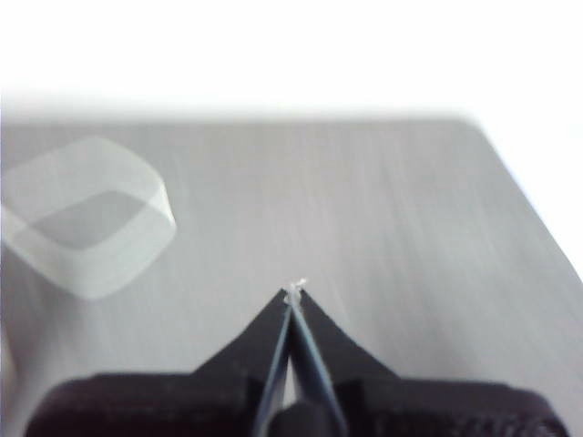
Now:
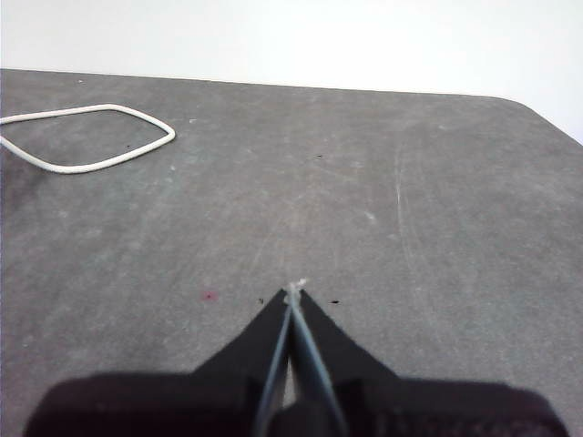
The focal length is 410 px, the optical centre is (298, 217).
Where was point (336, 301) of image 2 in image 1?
hidden
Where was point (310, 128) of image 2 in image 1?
[290, 183]
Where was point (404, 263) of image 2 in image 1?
hidden
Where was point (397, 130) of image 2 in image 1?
[365, 178]
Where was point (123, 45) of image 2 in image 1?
[106, 85]
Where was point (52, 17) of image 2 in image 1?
[32, 63]
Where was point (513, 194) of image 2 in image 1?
[453, 260]
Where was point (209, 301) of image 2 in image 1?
hidden
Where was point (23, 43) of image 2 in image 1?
[6, 87]
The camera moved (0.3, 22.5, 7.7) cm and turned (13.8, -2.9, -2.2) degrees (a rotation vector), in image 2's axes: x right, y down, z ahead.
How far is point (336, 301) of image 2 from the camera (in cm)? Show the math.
Match in image 1: hidden, so can't triangulate
Depth ≈ 29.4 cm
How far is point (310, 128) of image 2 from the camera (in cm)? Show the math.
Match in image 1: (290, 183)
Lens distortion: small
Without the rotation = (290, 183) rotated by (-13.8, 2.9, 2.2) degrees = (310, 282)
Parallax in y = 282 − 128 = 154 px
Pixels from centre = 282 − 217 = 65 px
Depth = (focal length × move down − pixels from centre × move ahead) ÷ parallax = (410 × 22.5 − 65 × 7.7) ÷ 154 = (9225 − 500.5) ÷ 154 = 8724.5 ÷ 154 = 56.7 cm
